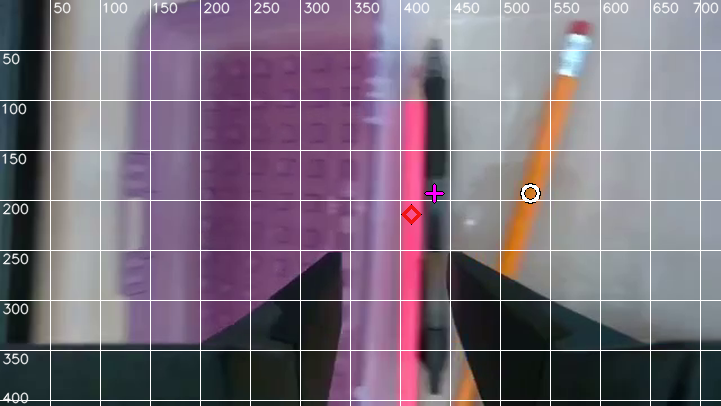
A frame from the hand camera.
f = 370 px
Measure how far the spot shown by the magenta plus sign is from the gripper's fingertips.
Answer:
about 1.6 inches
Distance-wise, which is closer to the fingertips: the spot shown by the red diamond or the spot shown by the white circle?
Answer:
the spot shown by the red diamond
